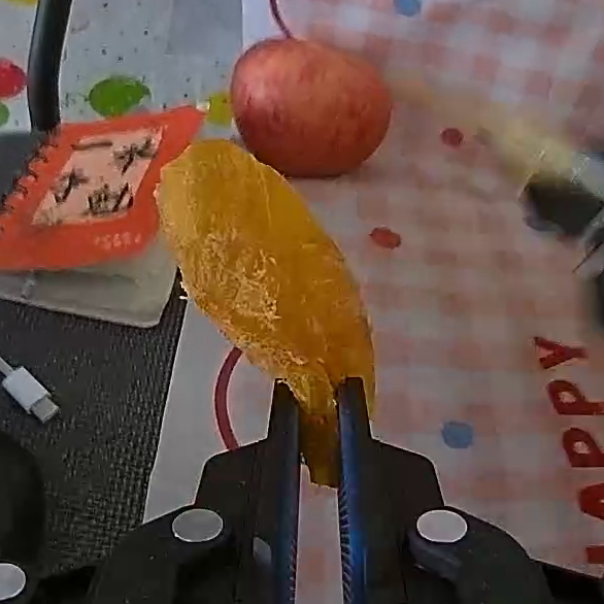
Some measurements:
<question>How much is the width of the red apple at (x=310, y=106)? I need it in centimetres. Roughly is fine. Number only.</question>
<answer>8</answer>
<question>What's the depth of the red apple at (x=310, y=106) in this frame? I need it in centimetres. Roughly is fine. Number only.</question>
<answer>29</answer>
